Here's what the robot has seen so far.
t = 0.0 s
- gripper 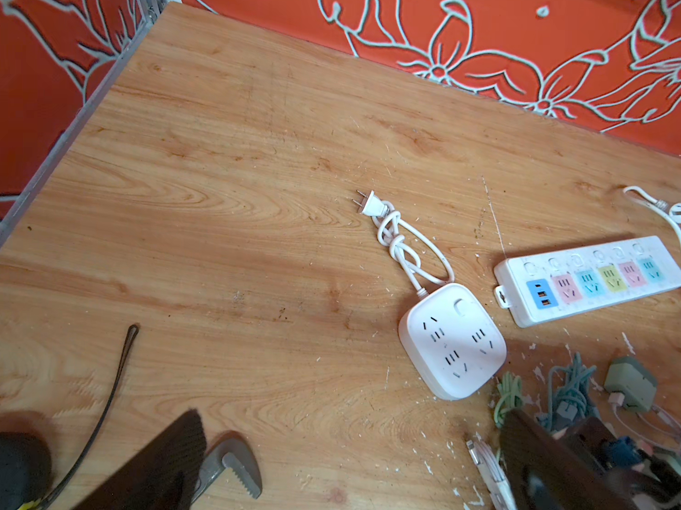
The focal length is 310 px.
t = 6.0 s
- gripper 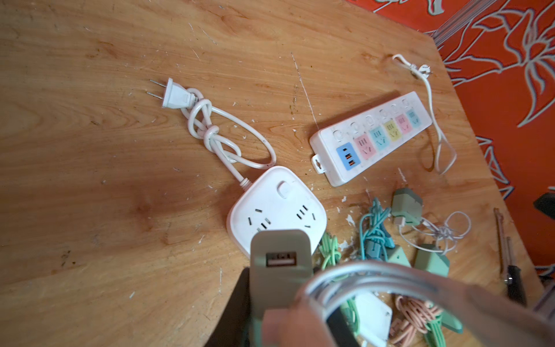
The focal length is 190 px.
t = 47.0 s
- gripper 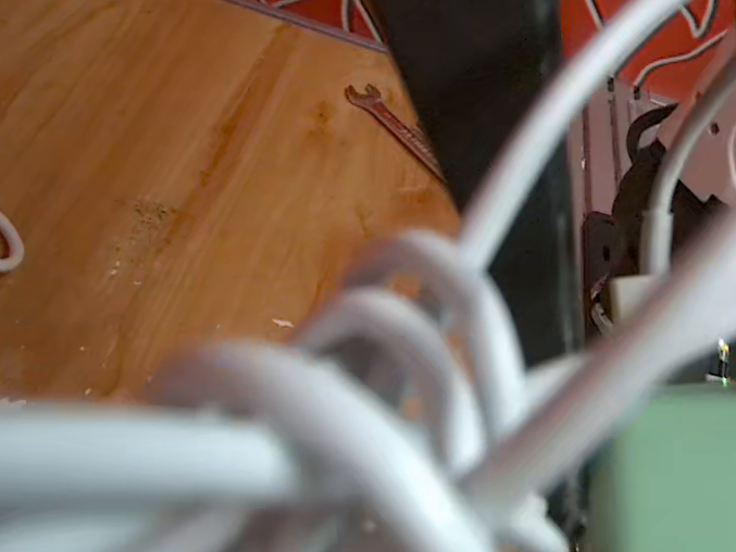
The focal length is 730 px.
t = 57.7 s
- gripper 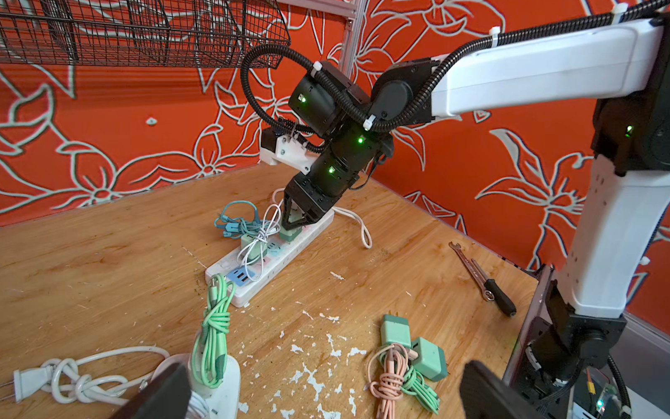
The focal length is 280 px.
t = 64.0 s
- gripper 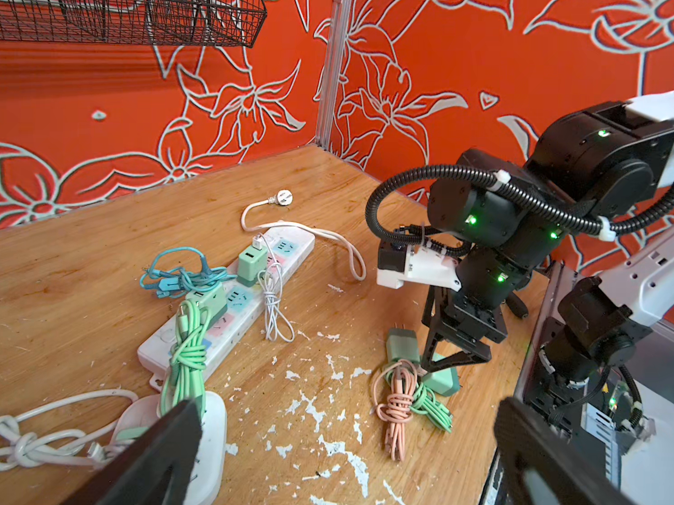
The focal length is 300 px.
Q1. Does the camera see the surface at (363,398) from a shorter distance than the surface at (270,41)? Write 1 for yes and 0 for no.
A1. 1

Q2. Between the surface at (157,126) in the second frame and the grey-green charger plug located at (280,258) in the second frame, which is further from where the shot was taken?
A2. the surface at (157,126) in the second frame

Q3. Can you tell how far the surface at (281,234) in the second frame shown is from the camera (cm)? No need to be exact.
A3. around 8 cm

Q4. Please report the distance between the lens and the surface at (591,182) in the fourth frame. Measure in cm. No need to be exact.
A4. around 35 cm

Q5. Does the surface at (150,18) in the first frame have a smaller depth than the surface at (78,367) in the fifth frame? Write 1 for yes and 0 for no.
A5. 0

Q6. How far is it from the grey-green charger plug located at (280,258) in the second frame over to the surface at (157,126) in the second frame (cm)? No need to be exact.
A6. around 21 cm

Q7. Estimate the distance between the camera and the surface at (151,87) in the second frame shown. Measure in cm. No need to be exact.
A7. around 23 cm

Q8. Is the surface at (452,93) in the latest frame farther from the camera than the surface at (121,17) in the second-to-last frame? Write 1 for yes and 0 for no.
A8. 1

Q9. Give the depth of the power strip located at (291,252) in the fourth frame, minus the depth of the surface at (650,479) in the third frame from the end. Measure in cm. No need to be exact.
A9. 44 cm

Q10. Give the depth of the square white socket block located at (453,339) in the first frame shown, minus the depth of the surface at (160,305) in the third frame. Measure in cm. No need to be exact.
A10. -13 cm

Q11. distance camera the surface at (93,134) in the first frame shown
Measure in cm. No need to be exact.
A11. around 38 cm

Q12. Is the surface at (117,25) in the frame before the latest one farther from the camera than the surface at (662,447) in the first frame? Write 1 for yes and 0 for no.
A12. 1

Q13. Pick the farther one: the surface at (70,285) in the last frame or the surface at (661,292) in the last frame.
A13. the surface at (70,285) in the last frame

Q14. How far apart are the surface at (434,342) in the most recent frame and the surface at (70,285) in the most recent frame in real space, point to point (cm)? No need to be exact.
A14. around 49 cm

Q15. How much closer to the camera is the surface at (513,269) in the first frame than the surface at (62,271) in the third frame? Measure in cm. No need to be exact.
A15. 8 cm

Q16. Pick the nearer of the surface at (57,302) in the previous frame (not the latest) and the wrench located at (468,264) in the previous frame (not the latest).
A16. the surface at (57,302) in the previous frame (not the latest)

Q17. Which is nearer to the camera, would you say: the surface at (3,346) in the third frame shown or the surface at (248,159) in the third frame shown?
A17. the surface at (3,346) in the third frame shown

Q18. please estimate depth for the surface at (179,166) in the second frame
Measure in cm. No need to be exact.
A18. around 22 cm

